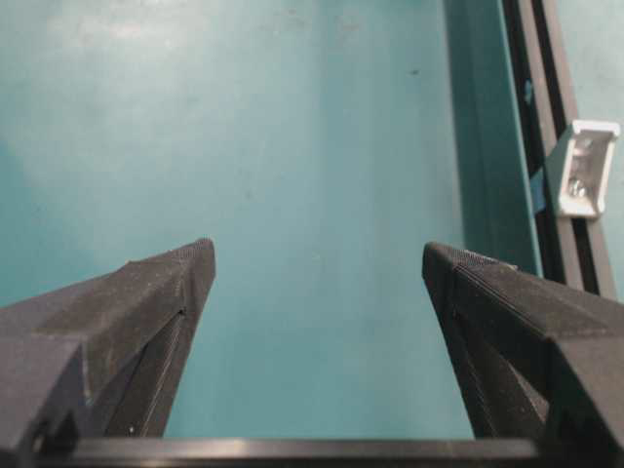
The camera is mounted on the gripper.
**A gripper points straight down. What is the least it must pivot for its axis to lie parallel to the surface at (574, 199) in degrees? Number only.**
88

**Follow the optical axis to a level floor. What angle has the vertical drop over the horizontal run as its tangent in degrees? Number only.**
62

